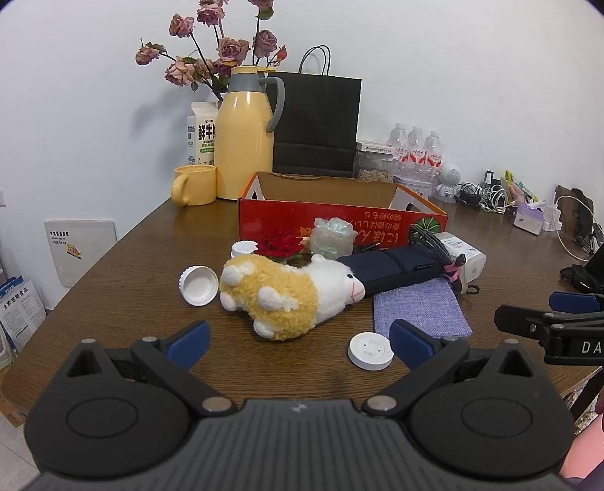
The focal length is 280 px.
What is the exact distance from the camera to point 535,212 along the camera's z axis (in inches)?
25.10

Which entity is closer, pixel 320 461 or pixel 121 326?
pixel 320 461

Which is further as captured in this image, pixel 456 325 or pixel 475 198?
pixel 475 198

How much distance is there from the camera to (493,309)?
0.980 feet

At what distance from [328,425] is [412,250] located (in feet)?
1.052

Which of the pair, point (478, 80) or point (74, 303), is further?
point (478, 80)

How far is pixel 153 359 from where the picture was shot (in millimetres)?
77

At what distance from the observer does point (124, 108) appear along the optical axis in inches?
28.14

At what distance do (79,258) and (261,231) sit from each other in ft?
3.349

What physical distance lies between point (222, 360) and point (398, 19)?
1011mm

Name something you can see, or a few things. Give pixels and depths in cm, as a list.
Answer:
- red box (277, 217): 39.3 cm
- white cap (198, 284): 27.4 cm
- plush sheep (286, 292): 21.9 cm
- table (125, 272): 31.6 cm

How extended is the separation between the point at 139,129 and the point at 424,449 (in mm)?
1007

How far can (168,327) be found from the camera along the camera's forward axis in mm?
241

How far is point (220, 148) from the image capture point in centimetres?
58.1

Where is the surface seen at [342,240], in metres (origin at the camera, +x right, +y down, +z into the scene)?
(0.053, -0.016, 0.351)

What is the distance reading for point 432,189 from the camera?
0.846m

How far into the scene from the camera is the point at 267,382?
200mm

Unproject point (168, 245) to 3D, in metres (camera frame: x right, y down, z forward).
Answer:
(-0.201, -0.011, 0.397)
